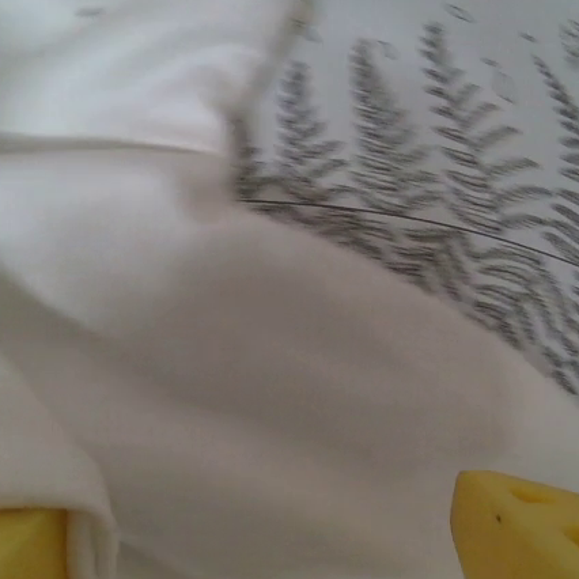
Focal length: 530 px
the white cloth at (254, 397) depth along approach from the fingertips: 0.024 m
the white cloth at (254, 397) lateral position vs fingertips: left 0.003 m
wrist frame vert delta from the gripper's centerline to the white cloth at (254, 397): up 0.004 m
